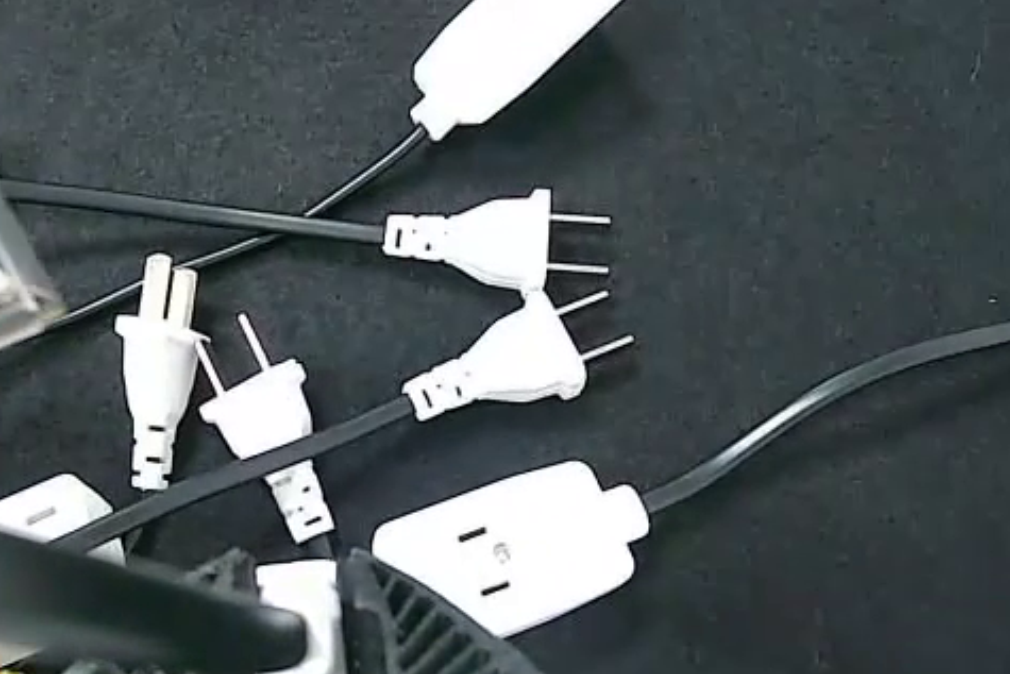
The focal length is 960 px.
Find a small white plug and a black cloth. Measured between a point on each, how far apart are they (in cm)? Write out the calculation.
Small white plug: pixel (160, 339), depth ≈ 21.9 cm
Black cloth: pixel (813, 143), depth ≈ 23.5 cm
Difference in the image plane ≈ 16.3 cm
Depth difference = 23.5 - 21.9 = 1.6 cm
Total distance = sqrt(difference in the image plane^2 + depth difference^2) = sqrt(16.3^2 + 1.6^2) = 16.4 cm
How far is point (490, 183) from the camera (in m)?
0.239
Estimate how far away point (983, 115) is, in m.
0.234
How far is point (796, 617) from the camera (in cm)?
20.9
